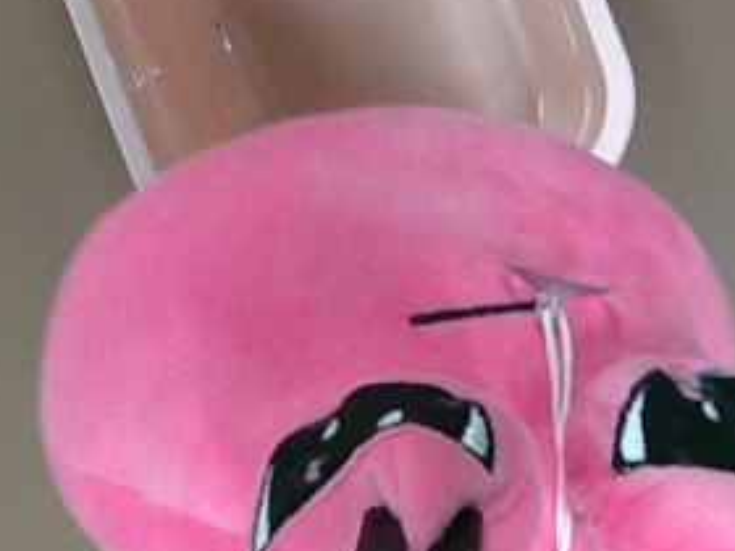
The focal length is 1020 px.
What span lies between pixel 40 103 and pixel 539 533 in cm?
53.5

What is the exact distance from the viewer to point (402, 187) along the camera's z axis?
0.733 feet

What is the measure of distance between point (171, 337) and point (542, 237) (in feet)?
0.260

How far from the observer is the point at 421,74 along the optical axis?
0.592 m

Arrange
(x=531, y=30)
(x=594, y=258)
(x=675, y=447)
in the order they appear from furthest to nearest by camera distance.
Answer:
(x=531, y=30) → (x=594, y=258) → (x=675, y=447)

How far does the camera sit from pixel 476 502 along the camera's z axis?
0.527 ft

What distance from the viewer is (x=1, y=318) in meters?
0.648

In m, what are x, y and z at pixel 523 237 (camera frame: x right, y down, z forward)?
(0.033, -0.008, 0.212)

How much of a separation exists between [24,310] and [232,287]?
463 mm

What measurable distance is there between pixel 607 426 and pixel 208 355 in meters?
0.082

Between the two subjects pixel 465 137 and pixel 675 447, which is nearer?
pixel 675 447

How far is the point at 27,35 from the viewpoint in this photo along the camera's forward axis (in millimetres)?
629

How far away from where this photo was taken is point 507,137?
0.236 meters

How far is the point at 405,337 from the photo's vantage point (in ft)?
0.664

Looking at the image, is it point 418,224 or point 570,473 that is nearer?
point 570,473

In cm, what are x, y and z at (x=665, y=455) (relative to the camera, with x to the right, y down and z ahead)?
(5.0, 3.0, 16.9)

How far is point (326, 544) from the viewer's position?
0.523ft

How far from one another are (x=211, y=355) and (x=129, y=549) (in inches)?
1.69

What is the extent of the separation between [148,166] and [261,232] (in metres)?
0.275

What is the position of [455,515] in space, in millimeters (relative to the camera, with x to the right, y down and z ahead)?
(14, 36, 157)

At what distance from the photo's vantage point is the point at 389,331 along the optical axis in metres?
0.204

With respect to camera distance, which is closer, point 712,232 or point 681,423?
point 681,423

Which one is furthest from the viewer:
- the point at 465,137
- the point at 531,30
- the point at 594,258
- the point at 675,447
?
the point at 531,30
